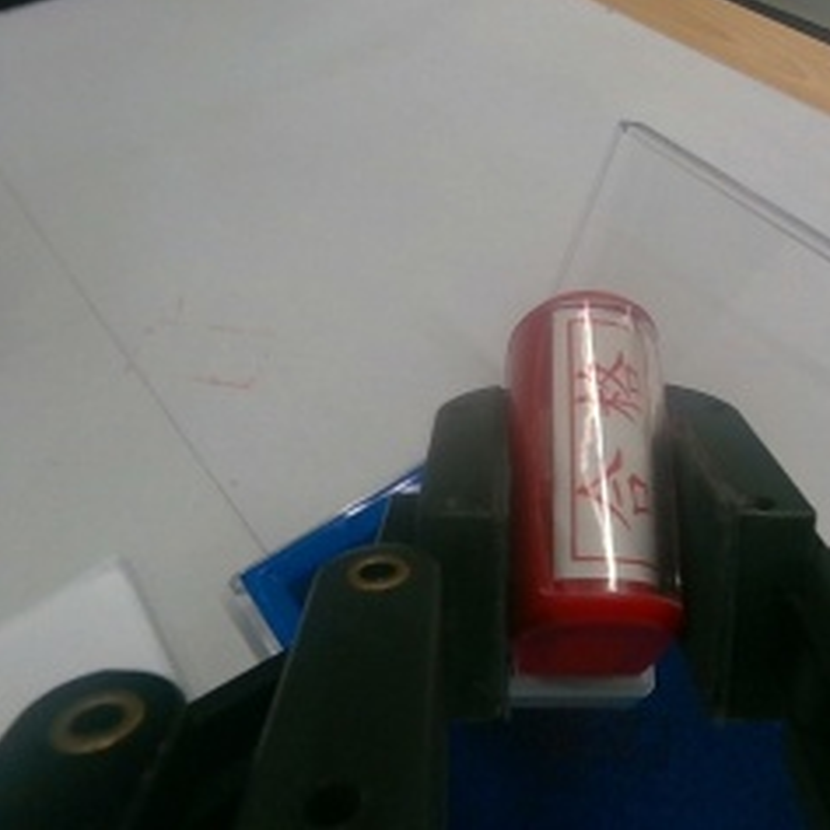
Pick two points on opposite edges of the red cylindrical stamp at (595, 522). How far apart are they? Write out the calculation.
Actual size ≈ 5.1 cm
Opposite edges: (592, 292), (597, 673)
Size in the image = √((597 - 592)² + (673 - 292)²) = 381 px
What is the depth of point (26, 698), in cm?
17.4
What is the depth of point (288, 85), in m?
0.35
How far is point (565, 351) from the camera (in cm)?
9.9
